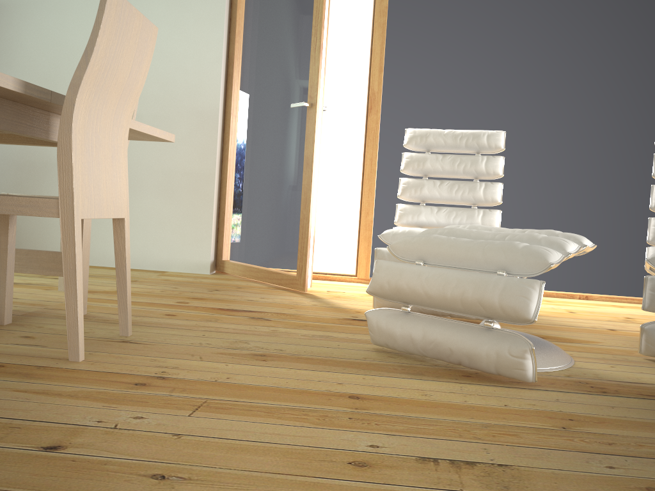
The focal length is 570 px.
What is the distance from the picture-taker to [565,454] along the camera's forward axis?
1.13m

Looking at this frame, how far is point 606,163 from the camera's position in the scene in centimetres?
354

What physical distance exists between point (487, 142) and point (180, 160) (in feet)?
6.16

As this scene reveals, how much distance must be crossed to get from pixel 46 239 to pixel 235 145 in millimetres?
1375

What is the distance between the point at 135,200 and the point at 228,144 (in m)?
0.69

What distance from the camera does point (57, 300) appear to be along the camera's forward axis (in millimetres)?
2395

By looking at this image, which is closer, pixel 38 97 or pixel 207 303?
pixel 38 97

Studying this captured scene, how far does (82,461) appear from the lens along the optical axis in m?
0.97

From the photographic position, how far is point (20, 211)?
1.53 metres

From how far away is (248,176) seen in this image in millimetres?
3477

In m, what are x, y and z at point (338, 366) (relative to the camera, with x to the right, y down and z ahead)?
(0.03, 0.41, 1.67)

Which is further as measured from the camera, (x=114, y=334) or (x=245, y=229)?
(x=245, y=229)

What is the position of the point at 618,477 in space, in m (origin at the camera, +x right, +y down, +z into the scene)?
(0.54, 0.46, 1.04)

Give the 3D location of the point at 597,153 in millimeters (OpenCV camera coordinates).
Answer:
(1691, -468, 3547)

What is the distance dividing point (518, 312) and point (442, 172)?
68.0 inches

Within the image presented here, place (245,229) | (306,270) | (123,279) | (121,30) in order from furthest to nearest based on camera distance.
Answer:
(245,229) → (306,270) → (123,279) → (121,30)

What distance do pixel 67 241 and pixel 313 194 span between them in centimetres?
161

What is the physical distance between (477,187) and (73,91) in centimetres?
216

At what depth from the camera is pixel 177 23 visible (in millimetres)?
3573

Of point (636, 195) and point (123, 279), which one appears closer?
point (123, 279)

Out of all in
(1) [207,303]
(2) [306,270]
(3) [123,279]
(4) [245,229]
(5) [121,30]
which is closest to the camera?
(5) [121,30]

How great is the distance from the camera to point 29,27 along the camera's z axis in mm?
3646

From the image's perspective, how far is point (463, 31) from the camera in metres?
3.59
